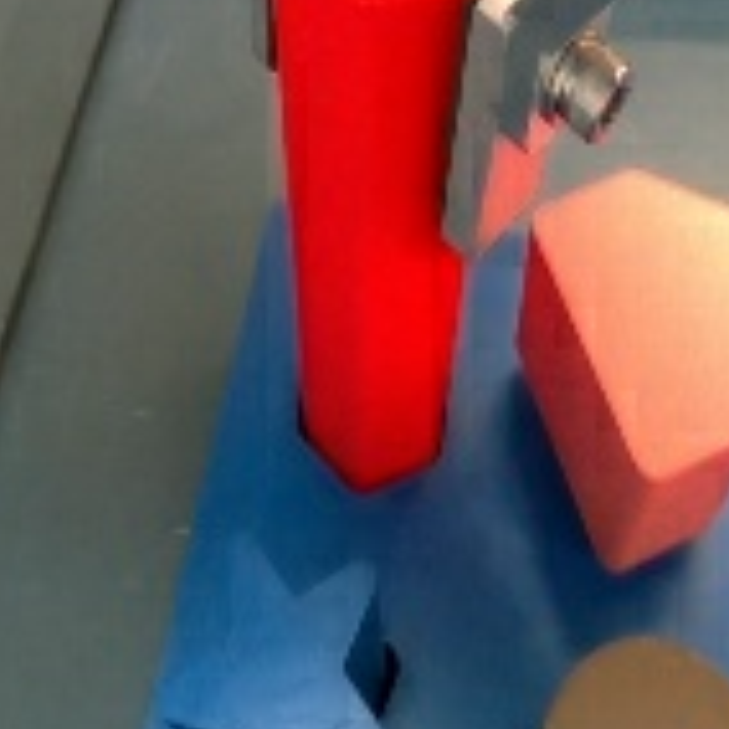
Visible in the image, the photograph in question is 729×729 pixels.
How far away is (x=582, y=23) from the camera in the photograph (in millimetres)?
103

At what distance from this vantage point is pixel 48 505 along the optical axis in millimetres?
268

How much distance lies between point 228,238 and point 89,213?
0.193 feet

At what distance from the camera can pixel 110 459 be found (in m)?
0.273

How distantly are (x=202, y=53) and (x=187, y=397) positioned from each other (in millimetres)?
128

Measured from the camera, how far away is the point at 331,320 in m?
0.168

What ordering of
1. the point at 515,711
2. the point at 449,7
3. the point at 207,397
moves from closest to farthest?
the point at 449,7 → the point at 515,711 → the point at 207,397

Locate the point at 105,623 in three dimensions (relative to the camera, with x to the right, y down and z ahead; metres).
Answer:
(-0.081, 0.060, 0.252)

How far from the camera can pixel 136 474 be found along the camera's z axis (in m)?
0.271

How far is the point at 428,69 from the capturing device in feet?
0.398

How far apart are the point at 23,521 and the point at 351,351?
0.152m

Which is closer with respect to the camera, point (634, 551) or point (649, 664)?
point (649, 664)

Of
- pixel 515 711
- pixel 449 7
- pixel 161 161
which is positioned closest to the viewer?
pixel 449 7

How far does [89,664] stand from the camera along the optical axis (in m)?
0.248

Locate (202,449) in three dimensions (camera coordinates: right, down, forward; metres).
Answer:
(-0.055, 0.021, 0.273)

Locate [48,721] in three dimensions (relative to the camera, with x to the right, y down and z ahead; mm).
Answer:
(-94, 79, 242)

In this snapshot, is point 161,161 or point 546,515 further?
point 161,161

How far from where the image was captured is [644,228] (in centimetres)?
17.4

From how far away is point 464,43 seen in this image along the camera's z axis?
0.121 m

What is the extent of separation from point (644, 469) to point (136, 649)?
16.3cm

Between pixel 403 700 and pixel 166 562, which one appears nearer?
pixel 403 700

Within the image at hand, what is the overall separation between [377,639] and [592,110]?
0.299ft

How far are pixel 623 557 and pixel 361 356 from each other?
0.065m
